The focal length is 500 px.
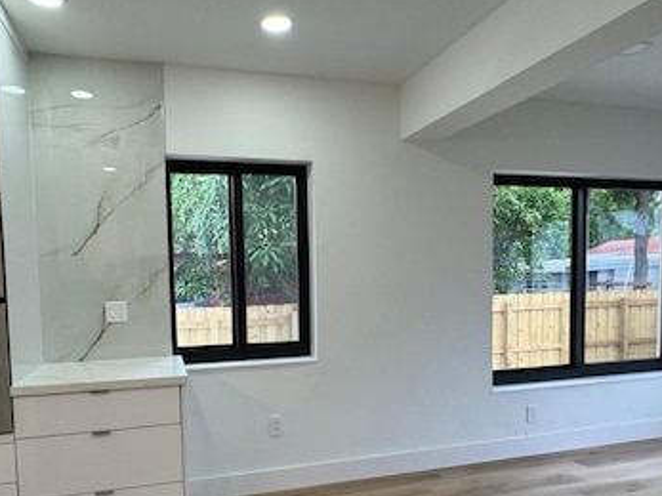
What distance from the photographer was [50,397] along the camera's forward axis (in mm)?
2036

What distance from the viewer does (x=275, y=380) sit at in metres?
3.06

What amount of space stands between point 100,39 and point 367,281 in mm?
2051

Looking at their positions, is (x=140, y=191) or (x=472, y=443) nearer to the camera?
(x=140, y=191)

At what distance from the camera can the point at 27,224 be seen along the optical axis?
8.08ft

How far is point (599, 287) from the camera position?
13.7ft

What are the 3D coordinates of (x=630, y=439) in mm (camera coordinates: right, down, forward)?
(2349, 1549, 4021)

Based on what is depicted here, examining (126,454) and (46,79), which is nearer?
(126,454)

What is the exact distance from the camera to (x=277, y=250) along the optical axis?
10.7ft

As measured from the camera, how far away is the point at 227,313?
3.15 meters

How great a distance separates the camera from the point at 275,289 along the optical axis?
10.7ft

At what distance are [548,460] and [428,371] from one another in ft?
3.74

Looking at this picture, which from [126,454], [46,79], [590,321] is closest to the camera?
[126,454]

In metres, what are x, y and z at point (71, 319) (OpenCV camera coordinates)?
(-1.47, 0.41, 2.66)

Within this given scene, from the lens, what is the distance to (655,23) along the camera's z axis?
6.80 feet

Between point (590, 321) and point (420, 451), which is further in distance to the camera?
point (590, 321)

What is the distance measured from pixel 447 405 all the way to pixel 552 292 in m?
1.29

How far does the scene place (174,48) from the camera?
2.78 meters

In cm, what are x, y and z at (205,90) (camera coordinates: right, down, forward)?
(-76, -91, 303)

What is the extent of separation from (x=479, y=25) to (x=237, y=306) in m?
2.02

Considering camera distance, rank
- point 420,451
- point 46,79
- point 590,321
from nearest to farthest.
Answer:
point 46,79 < point 420,451 < point 590,321

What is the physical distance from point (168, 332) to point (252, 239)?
810mm

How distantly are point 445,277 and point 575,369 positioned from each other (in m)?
1.43
